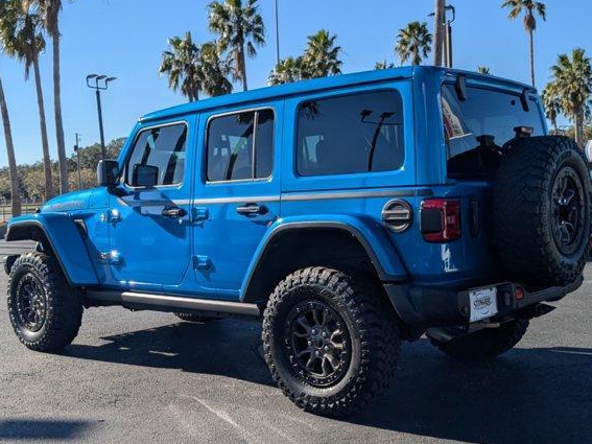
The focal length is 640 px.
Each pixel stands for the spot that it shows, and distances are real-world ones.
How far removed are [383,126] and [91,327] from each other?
4.66 meters

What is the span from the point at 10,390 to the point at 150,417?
1.40 meters

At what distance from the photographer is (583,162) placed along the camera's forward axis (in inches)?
161

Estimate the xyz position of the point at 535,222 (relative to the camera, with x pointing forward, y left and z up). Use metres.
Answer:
(3.61, -1.36, 0.00)

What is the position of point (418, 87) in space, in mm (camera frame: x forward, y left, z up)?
(3755, -719, 793)

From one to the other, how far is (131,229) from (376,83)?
98.4 inches

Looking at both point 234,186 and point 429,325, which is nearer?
point 429,325

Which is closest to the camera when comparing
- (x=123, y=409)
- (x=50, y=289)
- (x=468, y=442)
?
(x=468, y=442)

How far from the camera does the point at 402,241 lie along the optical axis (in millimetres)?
3706

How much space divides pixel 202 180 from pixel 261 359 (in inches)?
68.3

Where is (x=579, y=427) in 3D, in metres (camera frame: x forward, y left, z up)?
(3.74, -1.68, -1.21)

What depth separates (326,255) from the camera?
431 centimetres

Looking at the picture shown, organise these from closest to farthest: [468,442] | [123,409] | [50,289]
1. [468,442]
2. [123,409]
3. [50,289]

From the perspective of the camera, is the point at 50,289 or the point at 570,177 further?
the point at 50,289

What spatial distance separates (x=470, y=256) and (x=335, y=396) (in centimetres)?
119

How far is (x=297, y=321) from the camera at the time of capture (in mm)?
4181

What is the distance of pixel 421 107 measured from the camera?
12.3ft

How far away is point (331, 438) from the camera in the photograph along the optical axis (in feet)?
12.2

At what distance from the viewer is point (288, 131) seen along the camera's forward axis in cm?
435

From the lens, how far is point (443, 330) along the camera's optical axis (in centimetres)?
395

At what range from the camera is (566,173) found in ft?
12.9

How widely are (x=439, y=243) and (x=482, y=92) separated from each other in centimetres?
134
